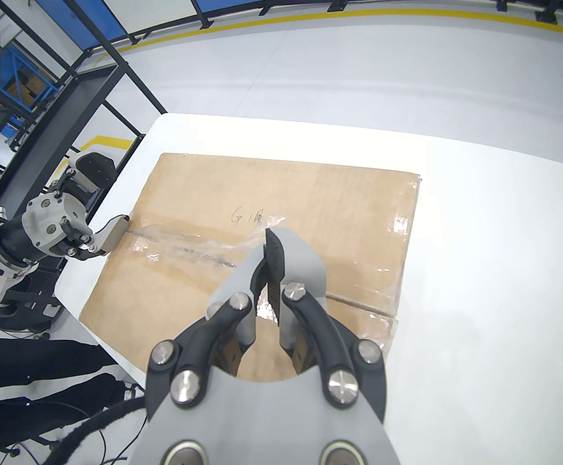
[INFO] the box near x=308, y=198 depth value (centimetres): 19.8
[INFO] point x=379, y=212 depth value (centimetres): 17.3
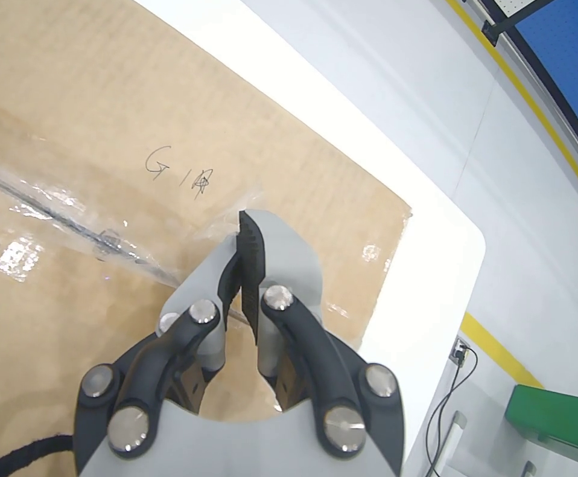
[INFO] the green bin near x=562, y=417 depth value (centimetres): 135.7
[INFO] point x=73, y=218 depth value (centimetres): 12.4
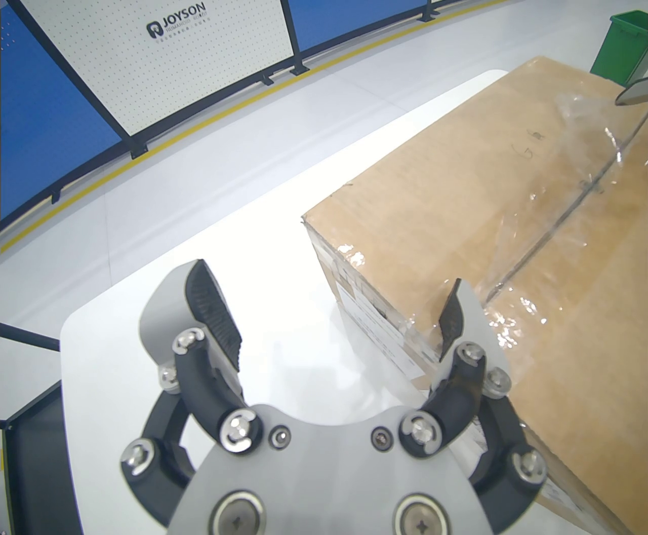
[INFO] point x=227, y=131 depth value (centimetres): 175.4
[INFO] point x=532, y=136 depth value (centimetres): 17.1
